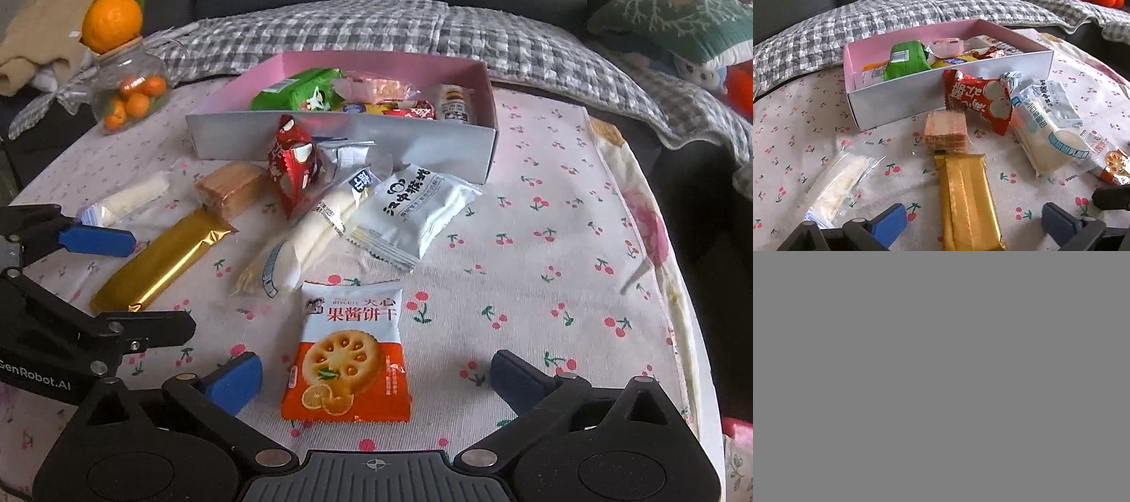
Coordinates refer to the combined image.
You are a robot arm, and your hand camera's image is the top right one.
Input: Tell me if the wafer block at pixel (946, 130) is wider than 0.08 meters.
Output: nope
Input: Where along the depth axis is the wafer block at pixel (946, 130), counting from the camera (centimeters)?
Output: around 18.5 centimeters
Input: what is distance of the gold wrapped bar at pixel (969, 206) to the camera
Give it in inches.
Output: around 5.6 inches
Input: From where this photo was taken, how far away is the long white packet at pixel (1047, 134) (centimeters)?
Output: around 18.0 centimeters
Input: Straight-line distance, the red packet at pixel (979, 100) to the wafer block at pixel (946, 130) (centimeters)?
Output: around 4.4 centimeters
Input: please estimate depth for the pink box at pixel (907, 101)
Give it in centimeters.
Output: around 21.8 centimeters
